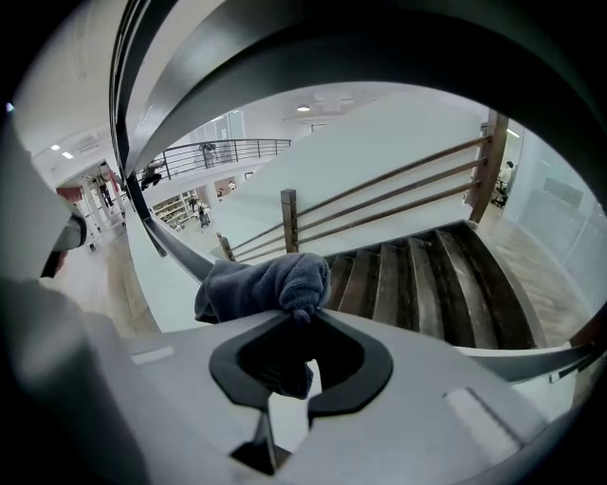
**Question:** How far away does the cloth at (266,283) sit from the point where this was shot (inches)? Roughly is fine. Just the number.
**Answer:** 4

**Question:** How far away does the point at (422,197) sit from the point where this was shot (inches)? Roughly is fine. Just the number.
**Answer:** 42

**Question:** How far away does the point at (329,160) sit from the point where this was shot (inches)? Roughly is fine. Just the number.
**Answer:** 53

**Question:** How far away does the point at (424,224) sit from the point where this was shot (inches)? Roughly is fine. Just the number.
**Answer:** 45

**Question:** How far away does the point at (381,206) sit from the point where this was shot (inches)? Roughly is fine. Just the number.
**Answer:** 52

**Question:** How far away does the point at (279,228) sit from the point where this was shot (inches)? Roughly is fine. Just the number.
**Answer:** 84

